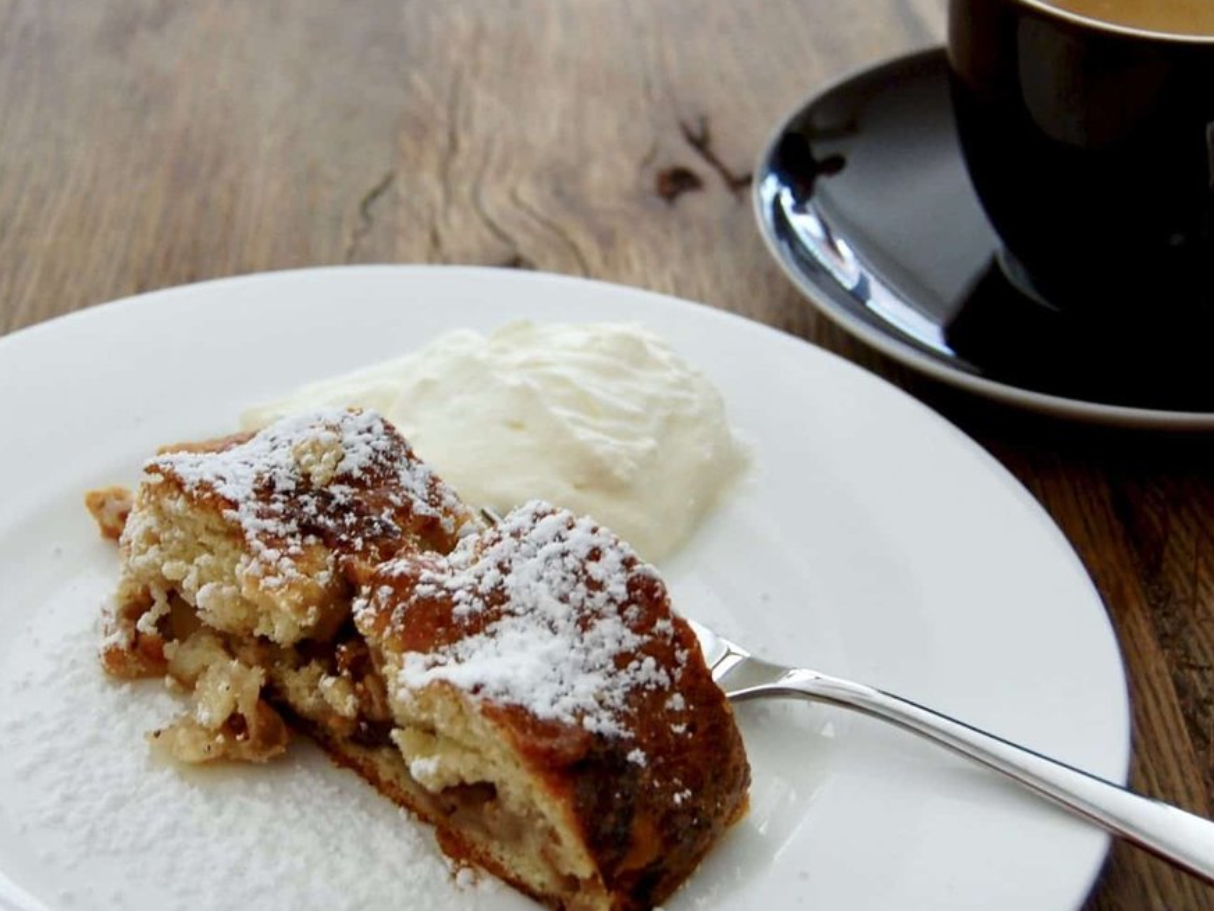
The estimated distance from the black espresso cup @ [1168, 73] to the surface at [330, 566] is 16.6 cm.
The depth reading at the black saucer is 49.1 cm.
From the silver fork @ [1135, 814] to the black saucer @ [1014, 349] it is 13.0 cm.
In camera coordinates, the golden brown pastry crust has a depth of 40.6 cm.
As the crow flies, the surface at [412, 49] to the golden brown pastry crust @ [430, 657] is 25.9 cm.
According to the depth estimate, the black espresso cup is 46.3 cm from the camera.
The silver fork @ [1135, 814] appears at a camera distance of 38.1 cm.
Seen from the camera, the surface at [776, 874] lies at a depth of 39.2 cm.
